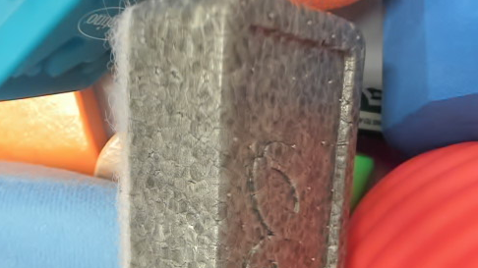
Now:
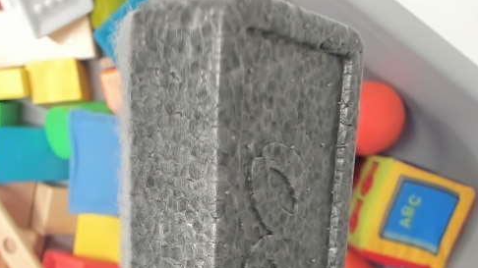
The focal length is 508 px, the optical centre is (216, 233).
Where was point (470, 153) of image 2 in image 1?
out of view
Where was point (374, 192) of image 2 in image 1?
out of view
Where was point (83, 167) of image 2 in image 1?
out of view
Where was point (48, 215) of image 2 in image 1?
out of view
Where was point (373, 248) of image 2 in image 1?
out of view
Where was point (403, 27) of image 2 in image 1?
out of view
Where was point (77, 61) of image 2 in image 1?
out of view
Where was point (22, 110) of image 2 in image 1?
out of view
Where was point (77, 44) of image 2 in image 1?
out of view
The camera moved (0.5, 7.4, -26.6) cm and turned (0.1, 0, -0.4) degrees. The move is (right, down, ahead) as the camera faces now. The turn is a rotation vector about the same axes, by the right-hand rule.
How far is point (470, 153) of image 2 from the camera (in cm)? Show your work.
Same point in image 1: out of view, so can't triangulate
Depth by eye ≈ 40.3 cm
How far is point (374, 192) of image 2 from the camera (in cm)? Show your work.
Same point in image 1: out of view, so can't triangulate
Depth by eye ≈ 39.9 cm
